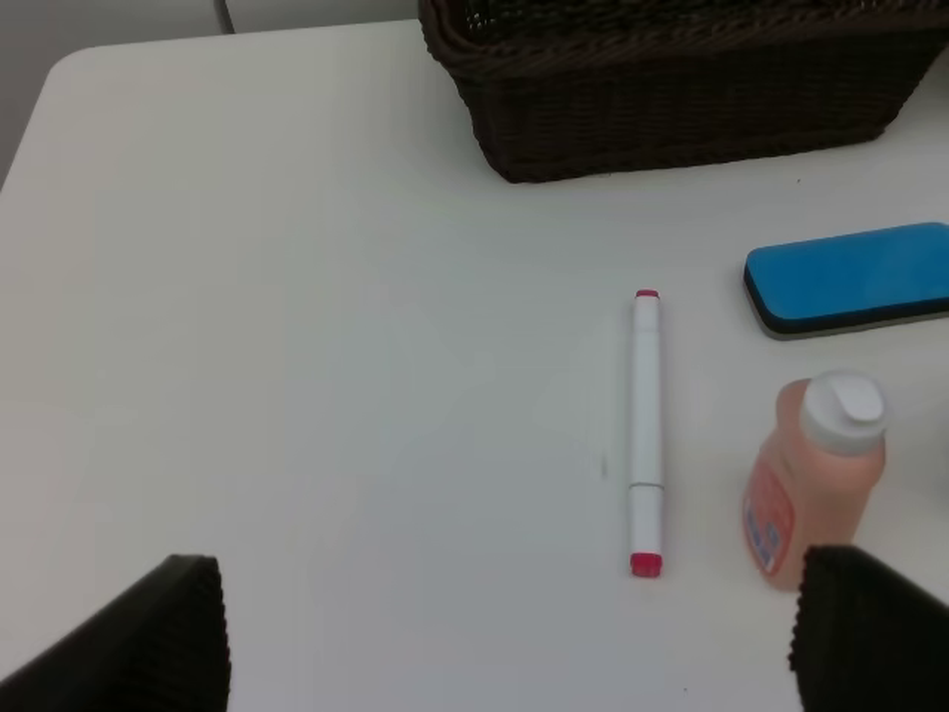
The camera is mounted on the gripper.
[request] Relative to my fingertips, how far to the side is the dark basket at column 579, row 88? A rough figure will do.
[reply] Best guess: 2in right.
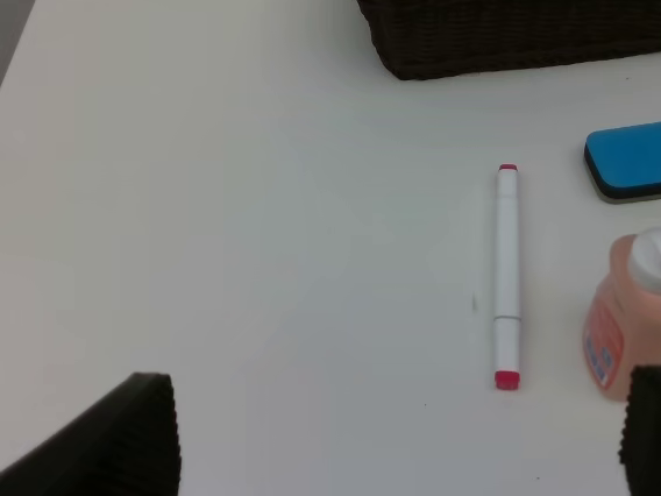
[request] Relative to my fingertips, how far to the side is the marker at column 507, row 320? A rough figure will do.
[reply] Best guess: 3in right.
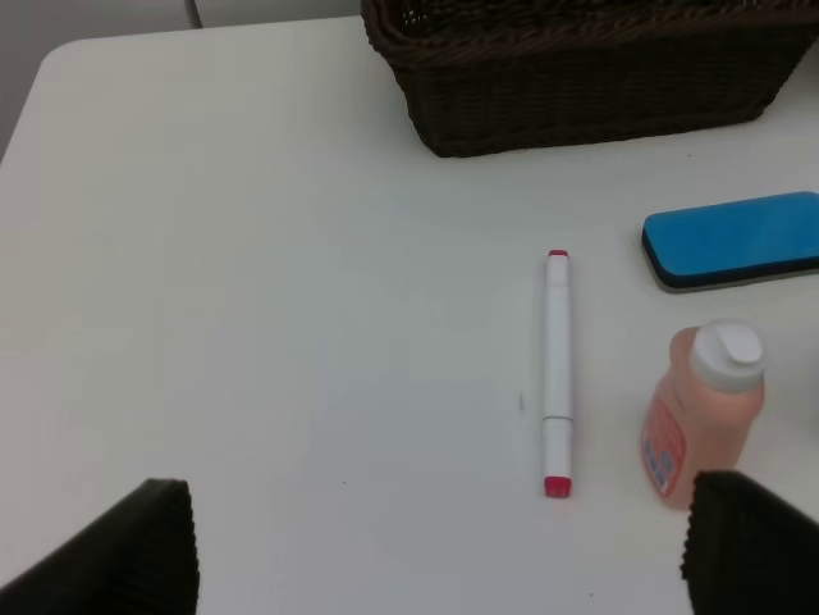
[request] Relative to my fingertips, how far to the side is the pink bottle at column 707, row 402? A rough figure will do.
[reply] Best guess: 4in right.
